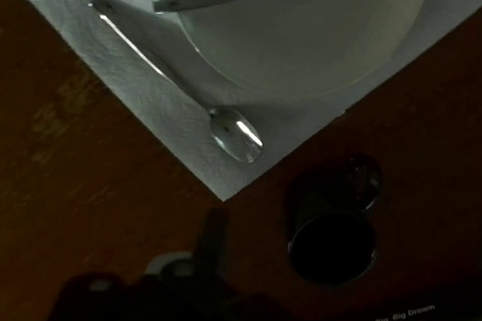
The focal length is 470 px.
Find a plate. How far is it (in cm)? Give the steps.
Pixel: (291, 42)
Edge pixels: (179, 19), (414, 19)
Apparent size = 414 - 179 = 235 px
True size: about 20.4 cm
Distance from the camera = focal length * true size / apparent size = 470 * 20.4 / 235 = 40.8 cm
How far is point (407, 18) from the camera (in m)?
0.41
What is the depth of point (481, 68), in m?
0.46
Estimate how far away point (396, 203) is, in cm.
51.9
